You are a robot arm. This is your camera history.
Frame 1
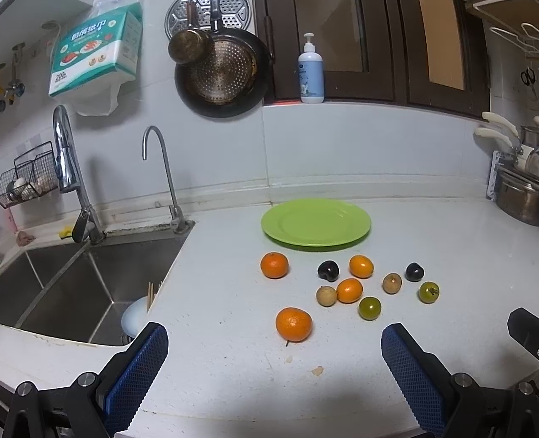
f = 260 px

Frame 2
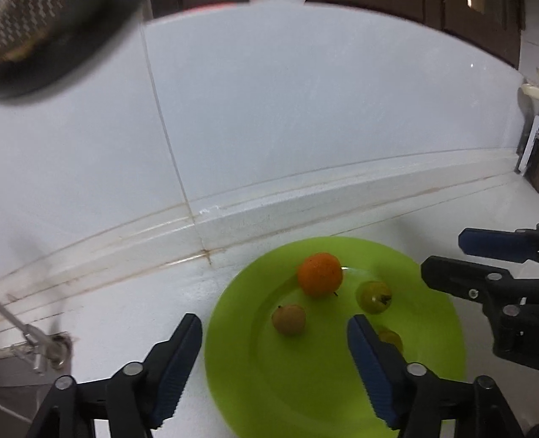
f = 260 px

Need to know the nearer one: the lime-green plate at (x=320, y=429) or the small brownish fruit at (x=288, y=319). The nearer one is the lime-green plate.
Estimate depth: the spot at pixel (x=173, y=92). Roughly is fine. Roughly 8 in from the viewpoint.
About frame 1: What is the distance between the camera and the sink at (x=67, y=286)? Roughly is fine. Its depth is about 19 in.
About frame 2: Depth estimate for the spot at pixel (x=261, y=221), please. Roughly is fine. It's 11 in away.
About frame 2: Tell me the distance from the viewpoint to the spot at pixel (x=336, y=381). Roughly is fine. The camera is 6 in from the spot at pixel (x=336, y=381).
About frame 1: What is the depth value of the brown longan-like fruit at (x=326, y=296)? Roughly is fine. 12 in from the camera.
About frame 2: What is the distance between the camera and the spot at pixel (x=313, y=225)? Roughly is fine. I'd estimate 12 in.
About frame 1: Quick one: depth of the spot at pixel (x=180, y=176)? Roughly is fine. It's 25 in away.
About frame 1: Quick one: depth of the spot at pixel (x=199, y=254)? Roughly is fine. That's 18 in.
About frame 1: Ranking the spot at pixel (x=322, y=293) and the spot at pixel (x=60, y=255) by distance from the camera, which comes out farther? The spot at pixel (x=60, y=255) is farther.
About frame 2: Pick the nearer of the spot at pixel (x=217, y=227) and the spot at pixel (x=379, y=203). Should be the spot at pixel (x=217, y=227).
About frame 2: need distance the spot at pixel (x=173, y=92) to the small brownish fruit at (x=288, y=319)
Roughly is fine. They're about 8 in apart.
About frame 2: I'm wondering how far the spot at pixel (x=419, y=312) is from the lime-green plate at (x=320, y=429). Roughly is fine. Straight line: 5 in.
